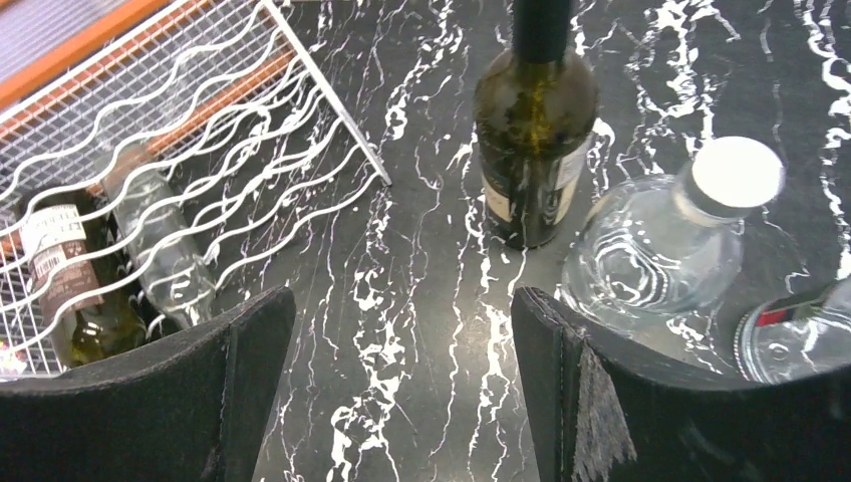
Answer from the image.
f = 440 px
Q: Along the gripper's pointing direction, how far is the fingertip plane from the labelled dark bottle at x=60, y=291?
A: 5.9 inches
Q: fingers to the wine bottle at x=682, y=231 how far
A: 6.0 inches
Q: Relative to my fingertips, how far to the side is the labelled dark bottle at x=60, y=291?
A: left by 13.2 inches
